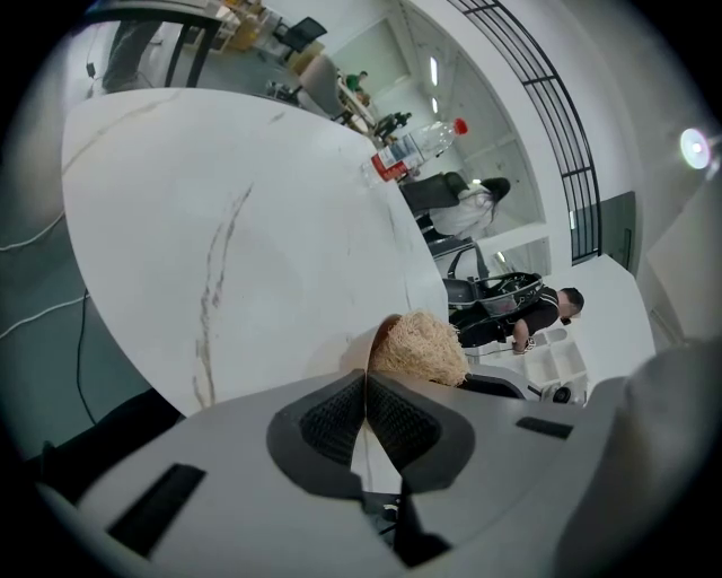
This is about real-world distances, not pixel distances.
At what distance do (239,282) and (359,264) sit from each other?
0.148m

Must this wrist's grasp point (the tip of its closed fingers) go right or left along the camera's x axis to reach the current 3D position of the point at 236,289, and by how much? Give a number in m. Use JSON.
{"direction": "left", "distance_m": 0.091}

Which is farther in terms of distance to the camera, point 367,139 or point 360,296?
point 367,139

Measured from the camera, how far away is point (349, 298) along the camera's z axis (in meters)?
0.188

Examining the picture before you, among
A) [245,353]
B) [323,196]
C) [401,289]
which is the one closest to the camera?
[245,353]

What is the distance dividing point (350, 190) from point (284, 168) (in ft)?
0.420

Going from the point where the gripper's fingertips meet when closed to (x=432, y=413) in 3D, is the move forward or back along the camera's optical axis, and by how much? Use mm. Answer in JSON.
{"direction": "back", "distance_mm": 55}

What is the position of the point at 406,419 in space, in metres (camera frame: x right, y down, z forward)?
(0.020, 0.060, 0.065)

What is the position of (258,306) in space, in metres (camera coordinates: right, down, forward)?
(-0.072, 0.014, 0.106)

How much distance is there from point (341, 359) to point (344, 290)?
7.2 centimetres

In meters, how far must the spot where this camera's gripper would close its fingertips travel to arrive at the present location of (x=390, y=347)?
0.029

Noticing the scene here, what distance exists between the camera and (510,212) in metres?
3.054

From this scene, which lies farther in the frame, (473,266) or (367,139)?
(473,266)

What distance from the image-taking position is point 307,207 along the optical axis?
0.172 m

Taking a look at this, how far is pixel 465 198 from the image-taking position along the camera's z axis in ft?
4.442

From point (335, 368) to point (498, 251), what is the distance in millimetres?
3418

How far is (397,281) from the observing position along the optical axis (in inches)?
12.23

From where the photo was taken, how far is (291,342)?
0.119 m

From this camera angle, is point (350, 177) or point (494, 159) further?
point (494, 159)

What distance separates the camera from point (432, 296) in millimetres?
494

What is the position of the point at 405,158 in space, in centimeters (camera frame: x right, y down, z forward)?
(7.9, -24.1, 27.1)

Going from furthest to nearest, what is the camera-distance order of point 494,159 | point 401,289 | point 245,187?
point 494,159 → point 401,289 → point 245,187

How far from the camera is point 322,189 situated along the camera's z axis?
0.201 metres

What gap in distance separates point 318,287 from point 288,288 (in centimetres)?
3.2

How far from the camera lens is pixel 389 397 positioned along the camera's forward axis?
7.8 centimetres

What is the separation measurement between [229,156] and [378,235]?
0.243 m

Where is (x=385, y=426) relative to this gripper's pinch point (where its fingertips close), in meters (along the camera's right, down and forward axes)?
(0.004, 0.023, -0.032)
